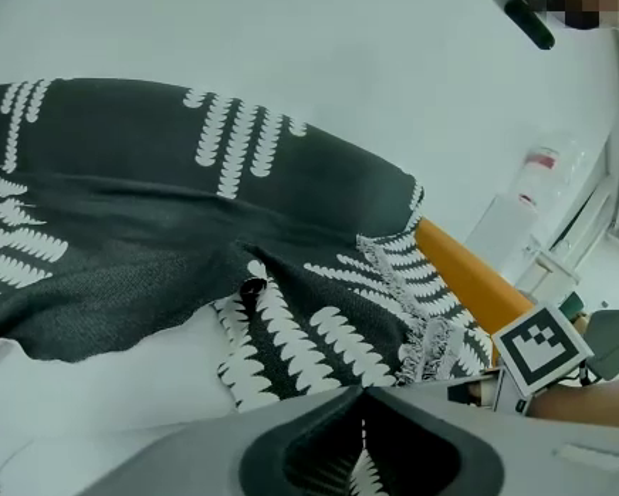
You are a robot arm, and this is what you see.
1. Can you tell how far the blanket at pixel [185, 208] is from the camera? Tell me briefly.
Roughly 19.0in.
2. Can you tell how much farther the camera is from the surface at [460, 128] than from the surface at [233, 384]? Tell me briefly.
Roughly 19.2in farther from the camera.
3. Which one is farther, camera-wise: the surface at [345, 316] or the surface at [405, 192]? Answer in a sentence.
The more distant is the surface at [405, 192].
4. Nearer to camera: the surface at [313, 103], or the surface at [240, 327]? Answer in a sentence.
It looks like the surface at [240, 327] is nearer.
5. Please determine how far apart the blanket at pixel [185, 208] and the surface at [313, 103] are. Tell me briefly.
Just about 16.7in.
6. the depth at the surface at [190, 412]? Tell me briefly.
Roughly 6.2in.
